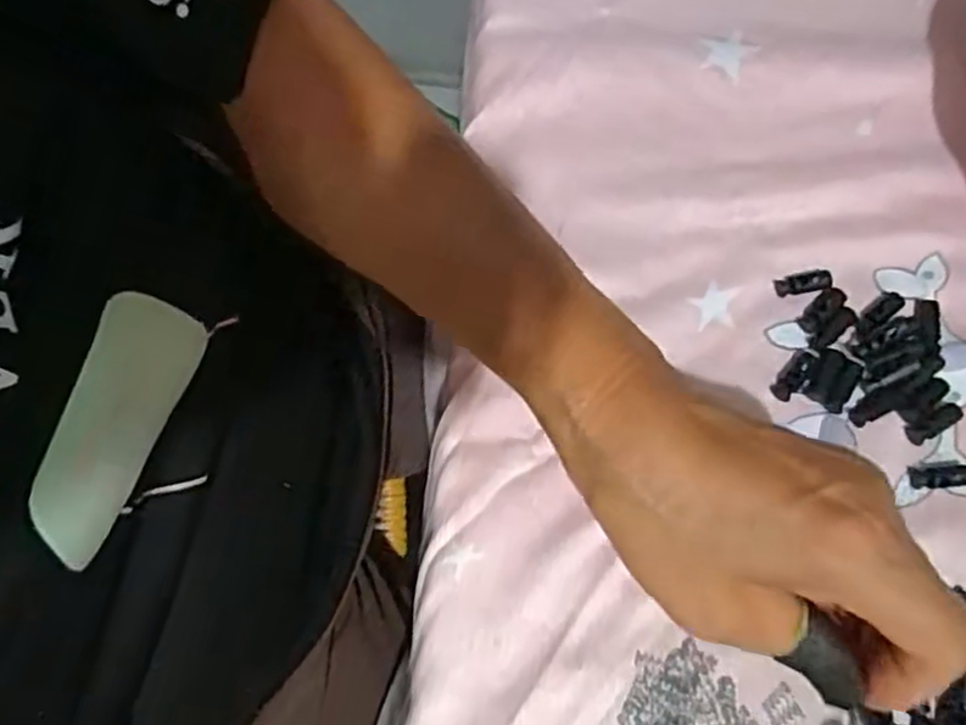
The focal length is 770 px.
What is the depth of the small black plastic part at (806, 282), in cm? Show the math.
Edges: (774, 288), (832, 278)
Actual span ≈ 2.7 cm
Span in pixels = √((832 − 774)² + (288 − 278)²) = 59 px
Depth = focal length × actual span ÷ span in pixels = 770 × 2.7 ÷ 59 = 35.2 cm
